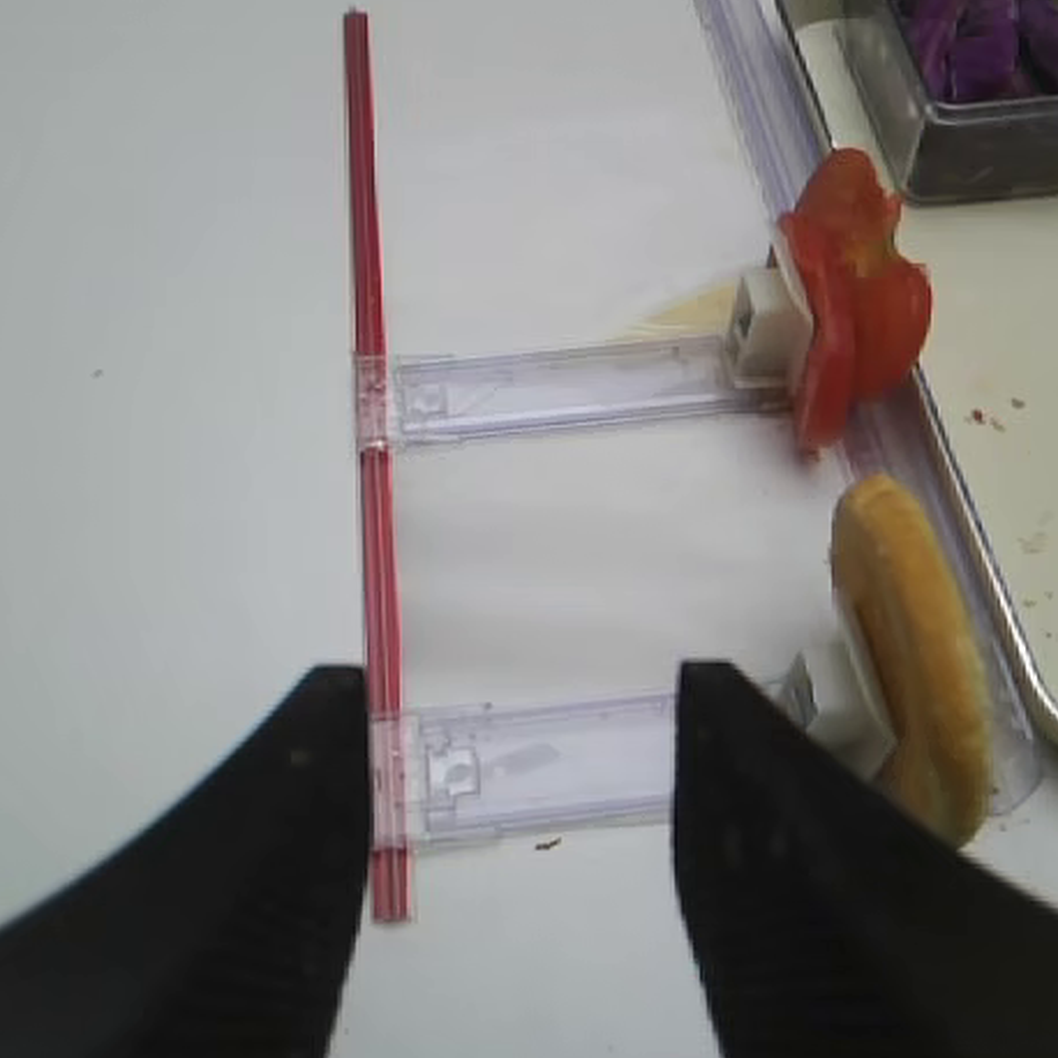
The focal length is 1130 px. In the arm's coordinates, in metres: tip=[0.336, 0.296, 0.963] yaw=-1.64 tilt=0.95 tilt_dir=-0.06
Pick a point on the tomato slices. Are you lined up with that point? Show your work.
Tomato slices: pixel (853, 294)
Where the gripper would land if it went straight down: (519, 1027)
Error right in the picture ≈ 0.109 m
Error up in the picture ≈ 0.206 m
Picture right, in the arm's axes = (cos(yaw), sin(yaw)) = (cos(-1.64), sin(-1.64)) = (-0.069, -0.998)
Picture up, in the arm's axes = (-sin(yaw), cos(yaw)) = (0.998, -0.069)
Move = error right × picture right + error up × picture up = 0.109 × (-0.069, -0.998) + 0.206 × (0.998, -0.069) = (0.198, -0.123) m
New position = tip + move = (0.336, 0.296) + (0.198, -0.123) = (0.534, 0.173) m
Distance to move = √(0.198² + (-0.123)²) = 0.233 m
Lined up (within 0.02 m)? 0.233 ≥ 0.02, so no
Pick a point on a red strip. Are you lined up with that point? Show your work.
Red strip: pixel (370, 444)
Where the gripper would land if it went straight down: (519, 1027)
Error right in the picture ≈ -0.051 m
Error up in the picture ≈ 0.184 m
Picture right, in the arm's axes = (cos(yaw), sin(yaw)) = (cos(-1.64), sin(-1.64)) = (-0.069, -0.998)
Picture up, in the arm's axes = (-sin(yaw), cos(yaw)) = (0.998, -0.069)
Move = error right × picture right + error up × picture up = -0.051 × (-0.069, -0.998) + 0.184 × (0.998, -0.069) = (0.187, 0.038) m
New position = tip + move = (0.336, 0.296) + (0.187, 0.038) = (0.523, 0.334) m
Distance to move = √(0.187² + 0.038²) = 0.191 m
Lined up (within 0.02 m)? 0.191 ≥ 0.02, so no
